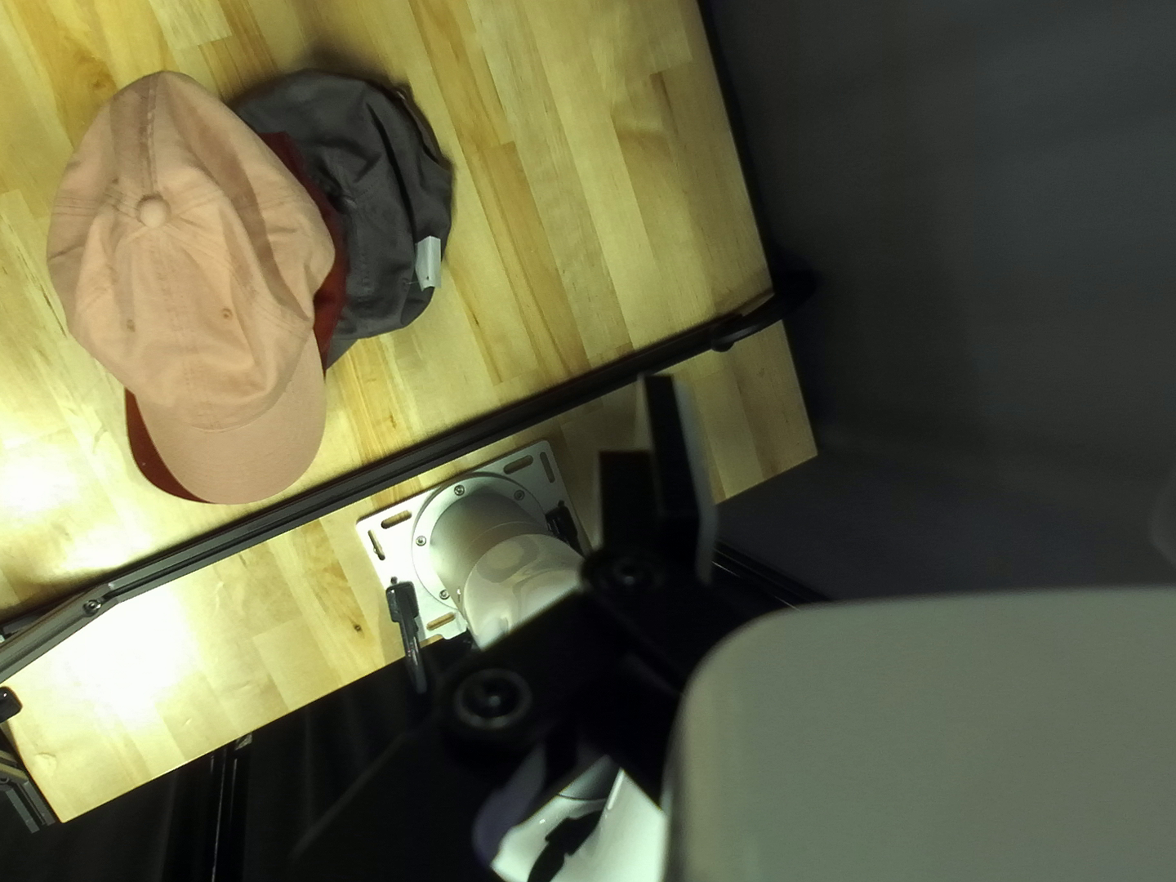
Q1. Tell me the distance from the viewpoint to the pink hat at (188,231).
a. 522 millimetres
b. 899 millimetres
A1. a

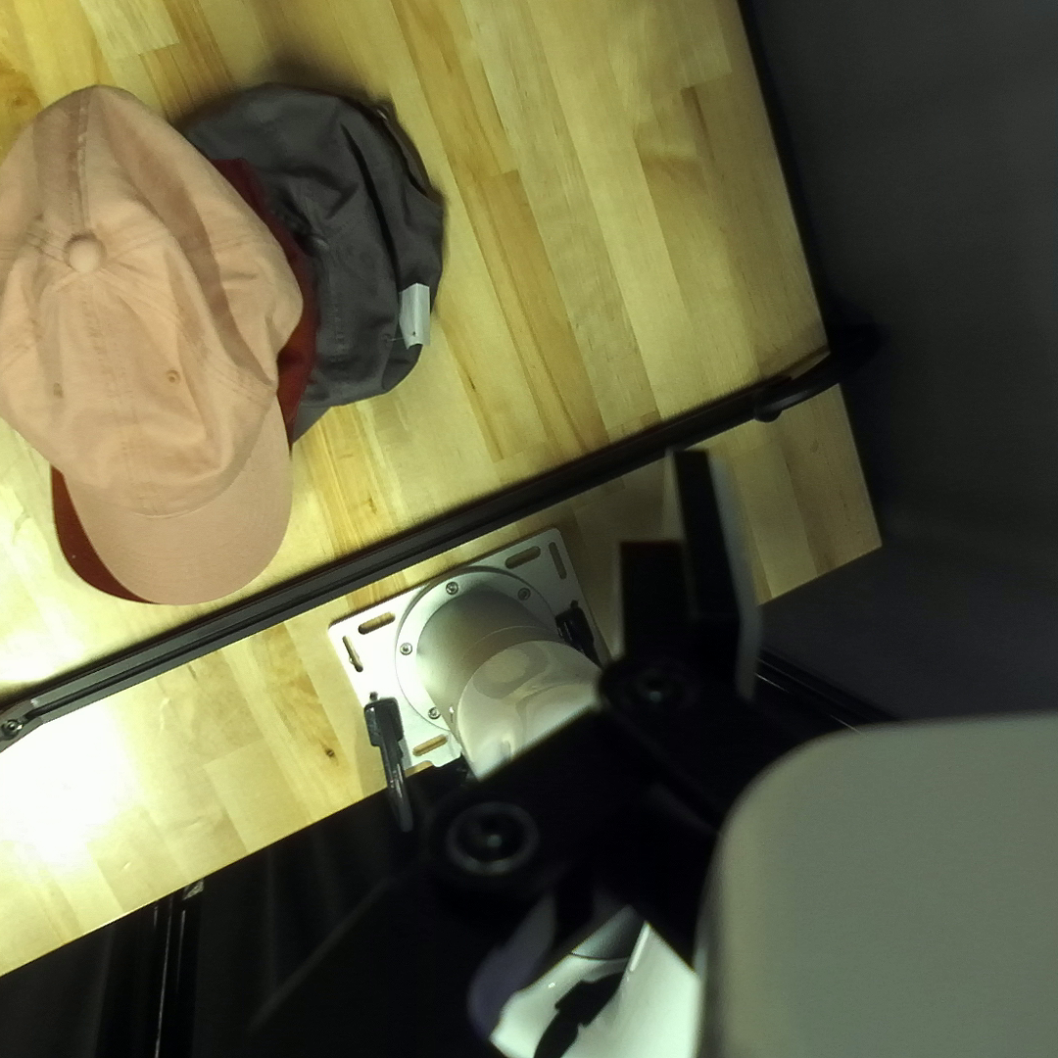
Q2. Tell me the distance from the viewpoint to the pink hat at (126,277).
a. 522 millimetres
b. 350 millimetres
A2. a

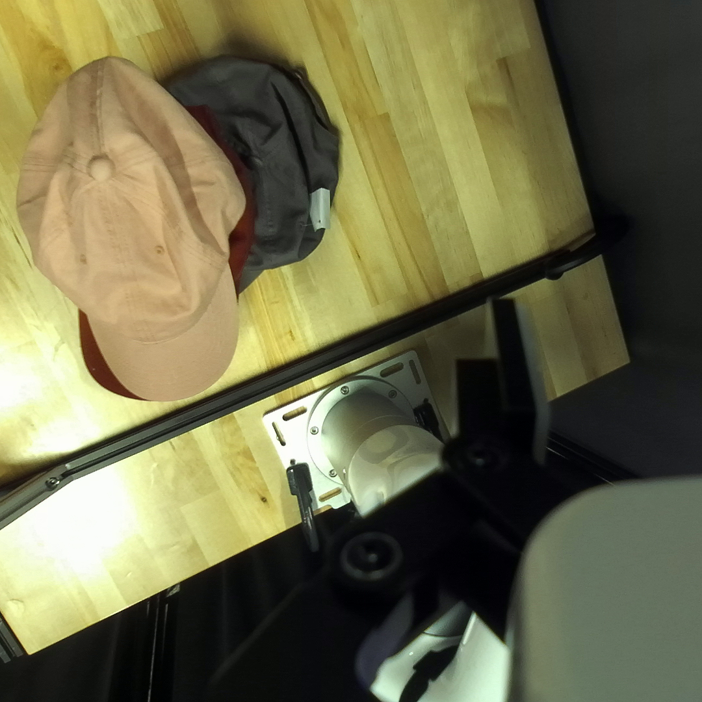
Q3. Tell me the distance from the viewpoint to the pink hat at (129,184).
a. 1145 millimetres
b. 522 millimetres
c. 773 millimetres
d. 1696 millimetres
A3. b

